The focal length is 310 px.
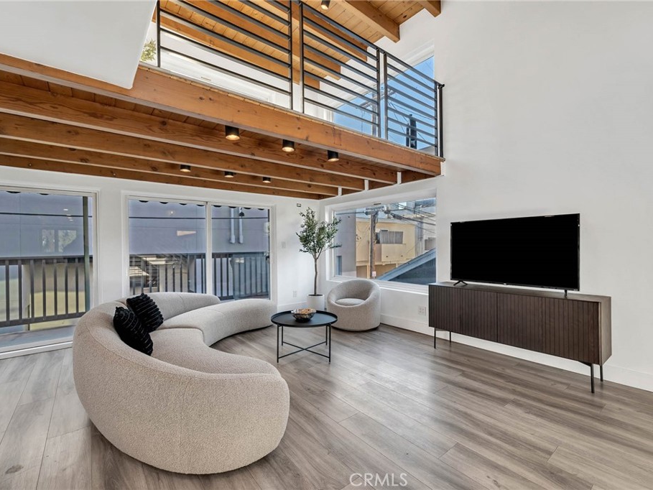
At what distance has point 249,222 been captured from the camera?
5889 mm

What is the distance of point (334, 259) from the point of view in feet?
21.1

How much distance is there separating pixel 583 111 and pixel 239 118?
10.8 ft

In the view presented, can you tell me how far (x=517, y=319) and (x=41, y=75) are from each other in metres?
4.13

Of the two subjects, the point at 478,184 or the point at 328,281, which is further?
the point at 328,281

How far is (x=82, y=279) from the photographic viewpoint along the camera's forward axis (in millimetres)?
4230

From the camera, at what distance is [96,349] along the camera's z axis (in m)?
1.95

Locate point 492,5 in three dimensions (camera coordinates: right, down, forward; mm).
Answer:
(2000, -2896, 3778)

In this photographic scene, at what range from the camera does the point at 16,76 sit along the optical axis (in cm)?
192

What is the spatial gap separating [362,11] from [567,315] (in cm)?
460

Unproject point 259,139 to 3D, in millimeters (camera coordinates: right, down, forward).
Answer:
(-701, -1098, 3203)

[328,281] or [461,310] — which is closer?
[461,310]

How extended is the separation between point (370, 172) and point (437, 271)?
5.50ft

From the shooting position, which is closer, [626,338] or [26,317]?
[626,338]

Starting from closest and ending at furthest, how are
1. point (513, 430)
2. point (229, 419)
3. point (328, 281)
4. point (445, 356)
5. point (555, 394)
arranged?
point (229, 419) < point (513, 430) < point (555, 394) < point (445, 356) < point (328, 281)

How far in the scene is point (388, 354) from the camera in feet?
12.0

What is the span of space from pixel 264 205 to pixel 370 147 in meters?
3.12

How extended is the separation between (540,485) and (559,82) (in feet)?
11.8

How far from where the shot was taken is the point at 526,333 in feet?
10.1

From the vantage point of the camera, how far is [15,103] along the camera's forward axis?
1.98m

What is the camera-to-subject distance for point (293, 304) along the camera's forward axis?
631 cm

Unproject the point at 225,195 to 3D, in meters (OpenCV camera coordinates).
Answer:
(-1.80, -0.87, 5.43)

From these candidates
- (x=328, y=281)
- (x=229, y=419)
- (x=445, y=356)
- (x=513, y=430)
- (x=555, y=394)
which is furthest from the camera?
(x=328, y=281)
